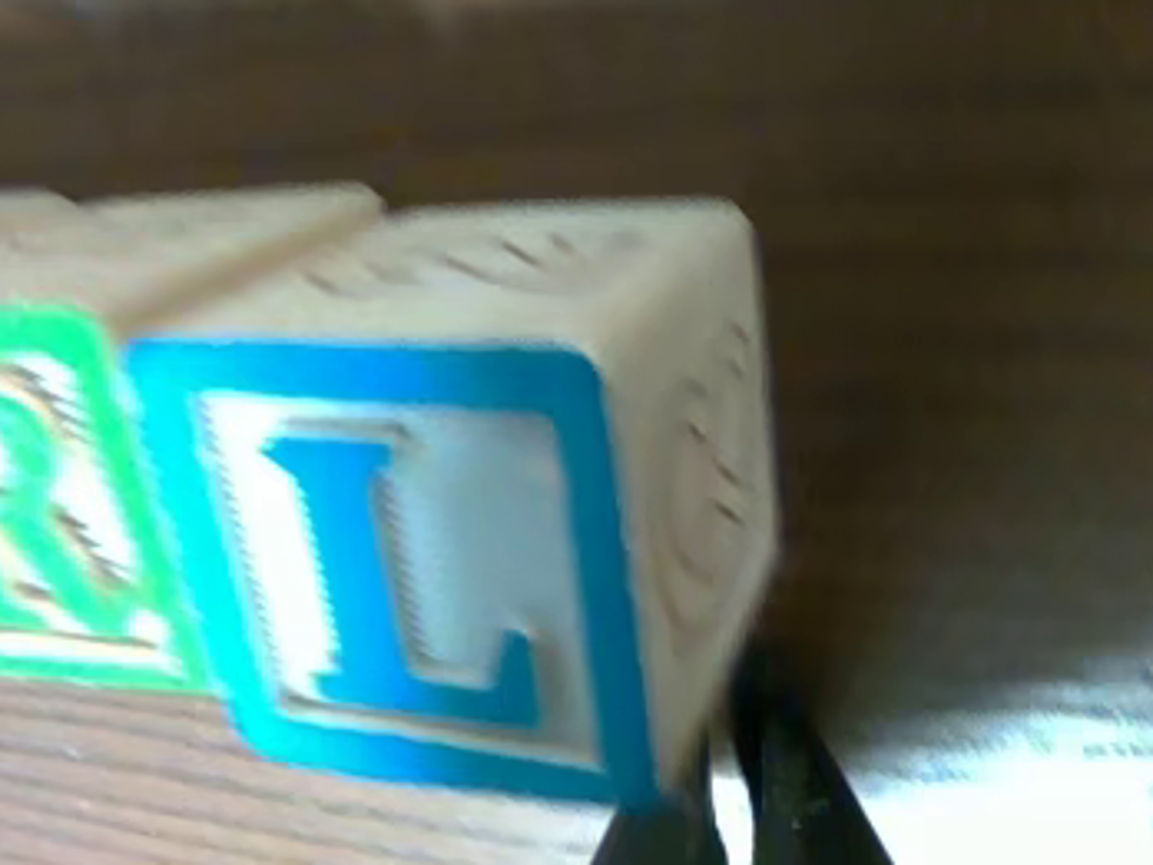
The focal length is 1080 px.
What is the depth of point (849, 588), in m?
0.089
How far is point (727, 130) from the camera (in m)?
0.077
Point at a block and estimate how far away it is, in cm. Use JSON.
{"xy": [458, 415], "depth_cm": 5.6}
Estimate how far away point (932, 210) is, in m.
0.075
